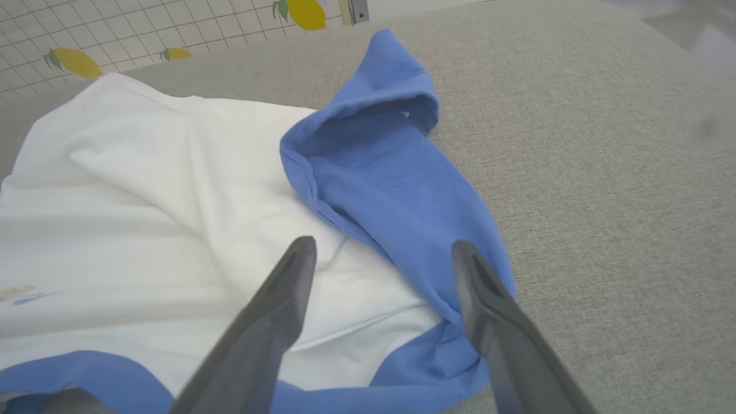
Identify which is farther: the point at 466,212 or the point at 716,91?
the point at 716,91

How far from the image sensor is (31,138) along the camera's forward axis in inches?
10.69

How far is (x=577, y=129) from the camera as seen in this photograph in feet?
0.803

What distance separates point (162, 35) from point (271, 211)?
880mm

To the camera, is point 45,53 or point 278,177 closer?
point 278,177

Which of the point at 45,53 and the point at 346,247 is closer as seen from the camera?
the point at 346,247

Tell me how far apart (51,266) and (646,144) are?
401mm

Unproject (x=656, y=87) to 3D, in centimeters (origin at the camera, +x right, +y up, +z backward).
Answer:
(22.9, 9.5, -26.8)

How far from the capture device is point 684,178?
0.211 metres

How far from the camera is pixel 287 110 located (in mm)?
274

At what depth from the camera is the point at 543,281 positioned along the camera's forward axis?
0.591 feet

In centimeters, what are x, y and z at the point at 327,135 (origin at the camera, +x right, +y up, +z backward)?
(-2.6, 4.7, -22.8)

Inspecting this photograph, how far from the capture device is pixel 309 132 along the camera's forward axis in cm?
21.1

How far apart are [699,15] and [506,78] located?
1.255 metres

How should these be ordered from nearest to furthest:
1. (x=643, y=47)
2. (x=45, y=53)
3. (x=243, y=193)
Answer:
1. (x=243, y=193)
2. (x=643, y=47)
3. (x=45, y=53)

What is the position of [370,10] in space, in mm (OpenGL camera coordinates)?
(8, 569, -1009)

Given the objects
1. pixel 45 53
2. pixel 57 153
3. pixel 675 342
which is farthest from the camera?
pixel 45 53

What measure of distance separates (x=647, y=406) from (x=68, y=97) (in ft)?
1.785

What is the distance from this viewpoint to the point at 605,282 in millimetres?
177

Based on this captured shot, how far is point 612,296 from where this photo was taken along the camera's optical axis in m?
0.173

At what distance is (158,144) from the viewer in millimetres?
250

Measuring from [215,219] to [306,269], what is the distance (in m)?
0.123

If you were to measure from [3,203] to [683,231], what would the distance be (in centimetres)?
44.0
